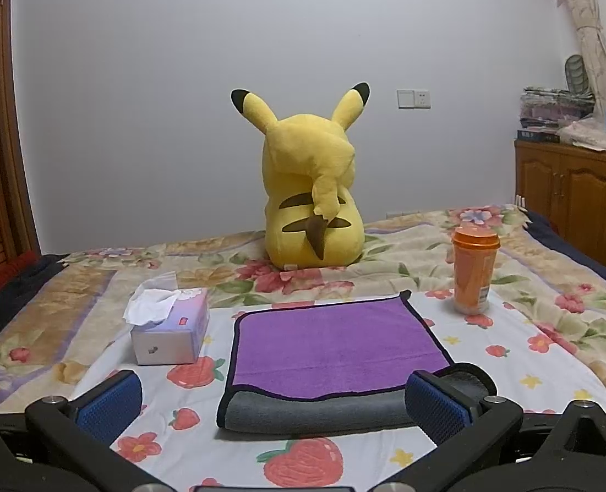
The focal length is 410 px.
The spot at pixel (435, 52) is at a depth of 181.7 centimeters.
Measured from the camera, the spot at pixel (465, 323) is 61.5 centimeters away.
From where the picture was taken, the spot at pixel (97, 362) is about 53.3 centimeters away.
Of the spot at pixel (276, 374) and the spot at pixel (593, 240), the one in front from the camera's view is the spot at pixel (276, 374).
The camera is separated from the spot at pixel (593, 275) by 77.7 centimeters.
